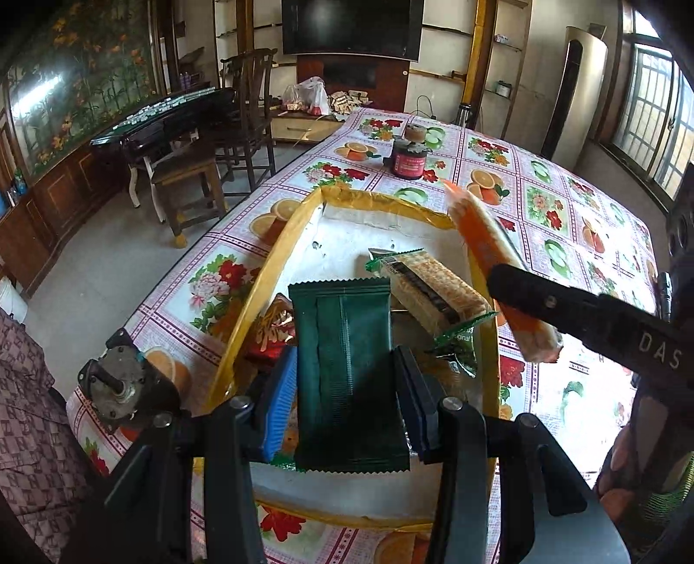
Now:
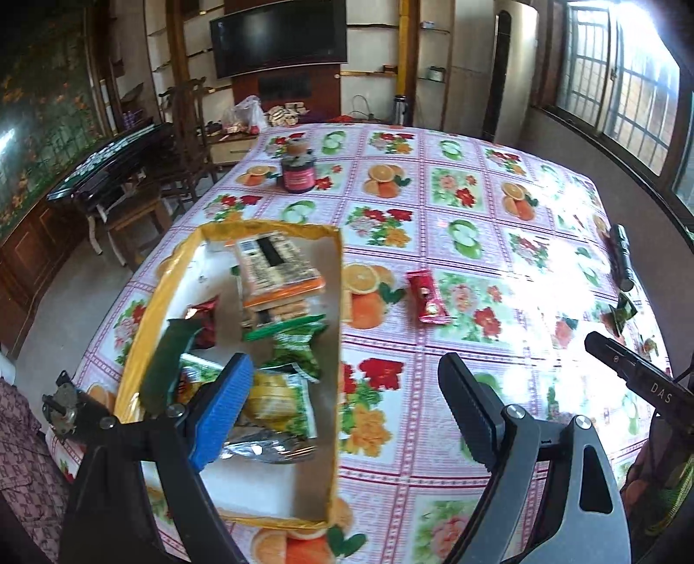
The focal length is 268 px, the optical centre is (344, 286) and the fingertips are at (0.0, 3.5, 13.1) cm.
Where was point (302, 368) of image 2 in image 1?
[460, 359]
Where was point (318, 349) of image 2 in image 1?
[475, 341]
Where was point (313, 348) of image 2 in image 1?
[474, 340]
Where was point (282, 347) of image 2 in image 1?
[453, 336]
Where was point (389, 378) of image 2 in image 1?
[514, 376]
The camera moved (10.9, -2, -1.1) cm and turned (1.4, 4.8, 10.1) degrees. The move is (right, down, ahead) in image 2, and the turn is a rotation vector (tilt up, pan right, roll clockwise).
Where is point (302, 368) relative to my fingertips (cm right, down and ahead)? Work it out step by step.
In image 1: (460, 359)
Lens distortion: too large to triangulate
Estimated depth ≈ 19.8 cm
Right of the camera ≈ -3.2 cm
Down from the camera ≈ 6.3 cm
From the fingertips = (right, down, depth) - fingertips = (-3.2, 6.3, 19.8) - (0.0, 3.5, 13.1) = (-3.2, 2.8, 6.7) cm
Would the fingertips close on that exact spot? no
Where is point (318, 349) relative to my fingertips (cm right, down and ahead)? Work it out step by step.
In image 1: (475, 341)
Lens distortion: noticeable, but triangulation still works here
Without the rotation = (475, 341) rotated by (-1.4, -4.8, -10.1) degrees = (457, 324)
Disparity in x = 457 - 318 = 139 px
Pixels from centre = 457 - 344 = 113 px
Depth = (focal length * move right - pixels from centre * move ahead) / disparity = (268 * 10.9 - 113 * (-1.1)) / 139 = (2921.2 - (-124.3)) / 139 = 3045.5 / 139 = 21.9 cm
Right of the camera ≈ -2.2 cm
Down from the camera ≈ 5.3 cm
From the fingertips = (right, down, depth) - fingertips = (-2.2, 5.3, 21.9) - (0.0, 3.5, 13.1) = (-2.2, 1.8, 8.8) cm
Would the fingertips close on that exact spot? no
